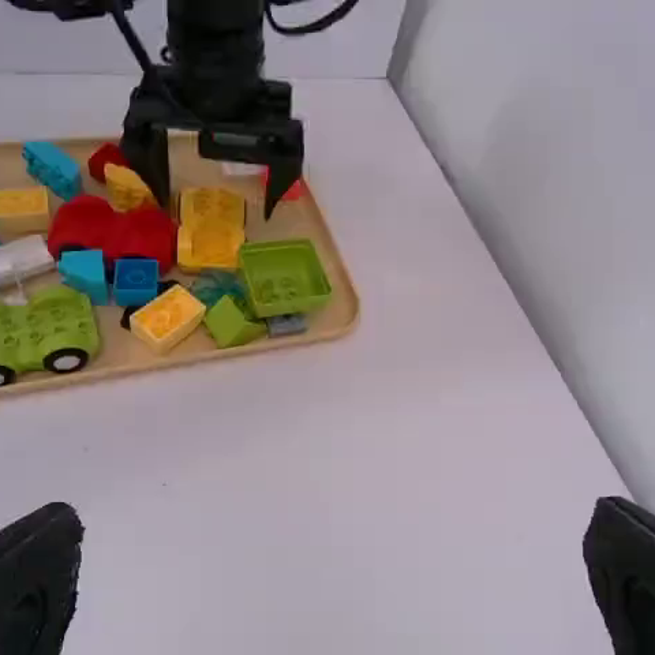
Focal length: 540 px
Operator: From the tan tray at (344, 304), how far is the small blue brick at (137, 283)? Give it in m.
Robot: 0.174
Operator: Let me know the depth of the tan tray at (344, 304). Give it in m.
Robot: 0.475
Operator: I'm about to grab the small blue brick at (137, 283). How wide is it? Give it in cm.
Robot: 3.6
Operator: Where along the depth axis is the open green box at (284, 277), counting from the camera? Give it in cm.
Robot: 44.3
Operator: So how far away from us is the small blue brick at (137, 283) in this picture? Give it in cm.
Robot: 41.7
